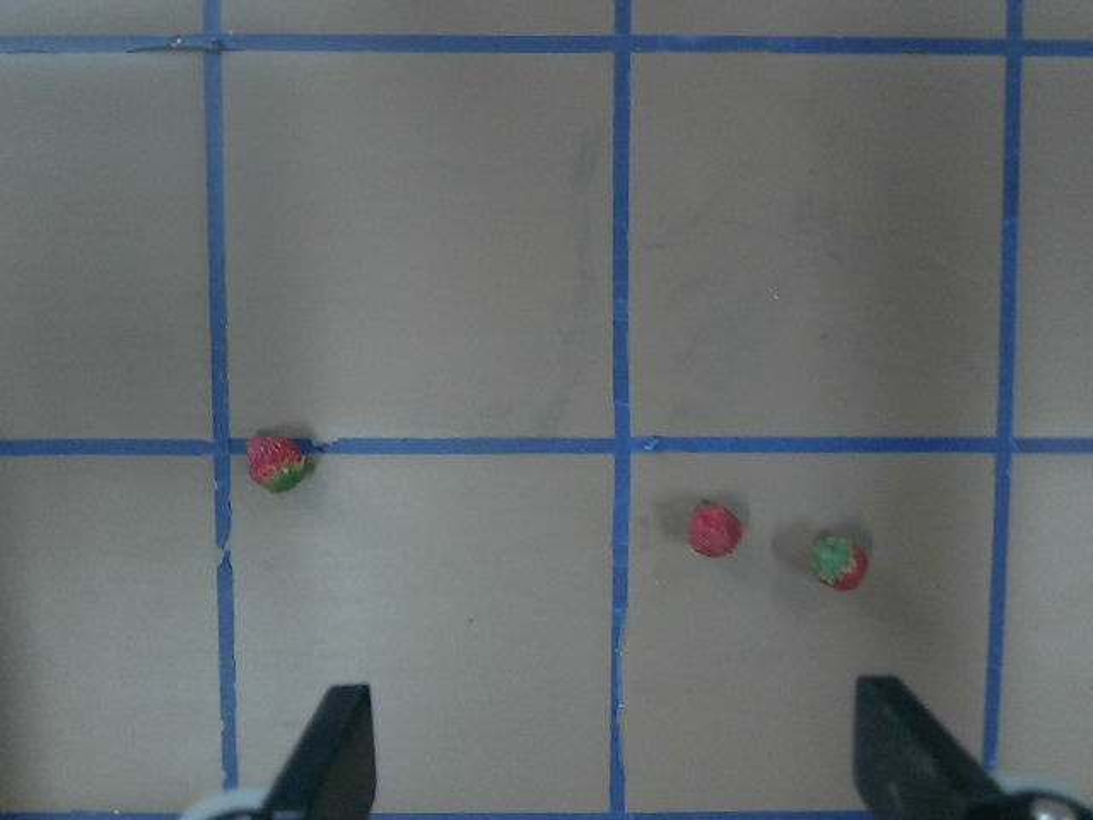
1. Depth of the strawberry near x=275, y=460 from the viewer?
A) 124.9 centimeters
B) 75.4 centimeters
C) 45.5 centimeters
C) 45.5 centimeters
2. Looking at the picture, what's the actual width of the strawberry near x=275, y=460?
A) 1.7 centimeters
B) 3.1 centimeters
B) 3.1 centimeters
